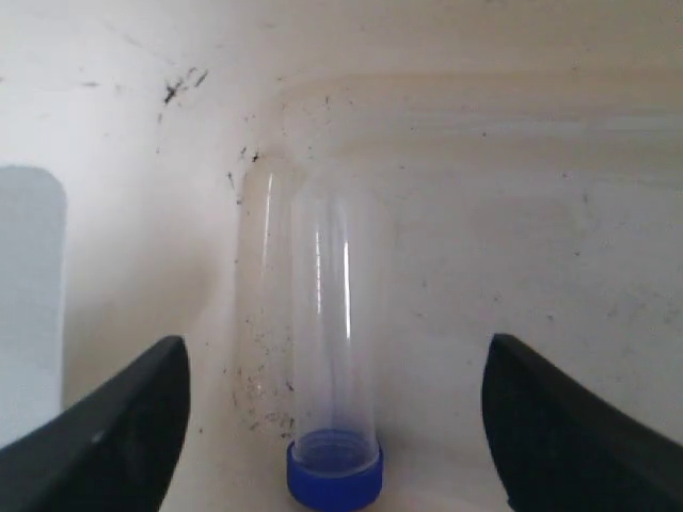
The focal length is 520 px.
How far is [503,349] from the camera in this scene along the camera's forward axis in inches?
4.35

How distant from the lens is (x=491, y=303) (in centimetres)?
18.4

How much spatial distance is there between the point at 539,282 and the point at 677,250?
0.04 m

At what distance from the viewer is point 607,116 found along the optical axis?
17.0cm

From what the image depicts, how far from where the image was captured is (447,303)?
0.625 feet

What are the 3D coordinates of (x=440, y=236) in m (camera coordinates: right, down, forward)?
(0.036, 0.002, 0.191)

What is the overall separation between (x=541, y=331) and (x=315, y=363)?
3.34 inches

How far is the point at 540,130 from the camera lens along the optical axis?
178 mm

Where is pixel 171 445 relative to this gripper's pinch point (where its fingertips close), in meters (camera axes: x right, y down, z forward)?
(-0.034, 0.012, -0.012)

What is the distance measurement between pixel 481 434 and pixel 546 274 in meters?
0.06

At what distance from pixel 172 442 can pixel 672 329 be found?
0.15 meters

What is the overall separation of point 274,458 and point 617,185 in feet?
0.52

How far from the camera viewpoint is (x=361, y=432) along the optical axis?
0.20 m

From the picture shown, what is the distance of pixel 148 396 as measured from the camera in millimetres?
95

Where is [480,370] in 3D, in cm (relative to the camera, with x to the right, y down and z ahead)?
(4.9, 4.9, 18.5)

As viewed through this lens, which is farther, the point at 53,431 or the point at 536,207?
the point at 536,207

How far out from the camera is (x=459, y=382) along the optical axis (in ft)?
0.62

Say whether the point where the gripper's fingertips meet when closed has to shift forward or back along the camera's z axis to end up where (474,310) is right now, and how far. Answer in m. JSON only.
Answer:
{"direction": "forward", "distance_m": 0.066}

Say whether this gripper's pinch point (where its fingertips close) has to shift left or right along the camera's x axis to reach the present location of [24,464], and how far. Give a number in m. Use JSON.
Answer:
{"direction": "left", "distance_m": 0.040}

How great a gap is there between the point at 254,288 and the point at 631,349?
0.435 feet

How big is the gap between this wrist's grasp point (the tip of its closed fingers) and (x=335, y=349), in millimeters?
87

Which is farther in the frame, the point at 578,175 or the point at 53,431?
the point at 578,175

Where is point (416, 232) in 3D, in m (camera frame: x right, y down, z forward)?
(0.028, 0.001, 0.195)

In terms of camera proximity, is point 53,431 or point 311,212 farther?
point 311,212

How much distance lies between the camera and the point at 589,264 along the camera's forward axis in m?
0.17
